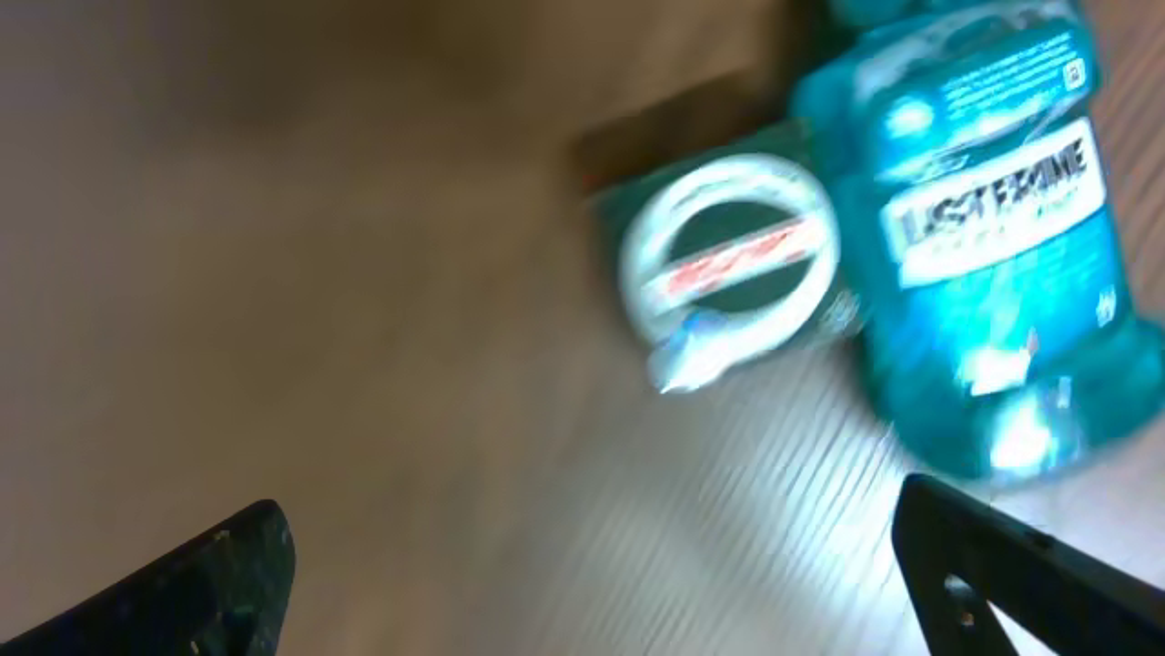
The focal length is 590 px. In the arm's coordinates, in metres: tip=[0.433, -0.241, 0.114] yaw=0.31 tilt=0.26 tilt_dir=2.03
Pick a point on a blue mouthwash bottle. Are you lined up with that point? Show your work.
Blue mouthwash bottle: at (983, 239)
Going straight down, the gripper lands at: (592, 370)
Offset right in the image ≈ 0.111 m
Offset up in the image ≈ 0.046 m
Image right, in the arm's axes = (cos(yaw), sin(yaw)) = (cos(0.31), sin(0.31)) = (0.952, 0.305)
Image up, in the arm's axes = (-sin(yaw), cos(yaw)) = (-0.305, 0.952)
Move = offset right * image right + offset up * image up = 0.111 * (0.952, 0.305) + 0.046 * (-0.305, 0.952) = (0.092, 0.078) m
New position = tip + move = (0.433, -0.241) + (0.092, 0.078) = (0.525, -0.163) m
Distance to move = sqrt(0.092^2 + 0.078^2) = 0.121 m
Lined up (within 0.02 m)? 0.121 >= 0.02, so no
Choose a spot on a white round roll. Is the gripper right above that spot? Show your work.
White round roll: at (729, 265)
Going straight down, the gripper lands at: (592, 370)
Offset right in the image ≈ 0.044 m
Offset up in the image ≈ 0.038 m
Image right, in the arm's axes = (cos(yaw), sin(yaw)) = (cos(0.31), sin(0.31)) = (0.952, 0.305)
Image up, in the arm's axes = (-sin(yaw), cos(yaw)) = (-0.305, 0.952)
Move = offset right * image right + offset up * image up = 0.044 * (0.952, 0.305) + 0.038 * (-0.305, 0.952) = (0.030, 0.050) m
New position = tip + move = (0.433, -0.241) + (0.030, 0.050) = (0.463, -0.191) m
Distance to move = sqrt(0.030^2 + 0.050^2) = 0.058 m
Lined up (within 0.02 m)? 0.058 >= 0.02, so no
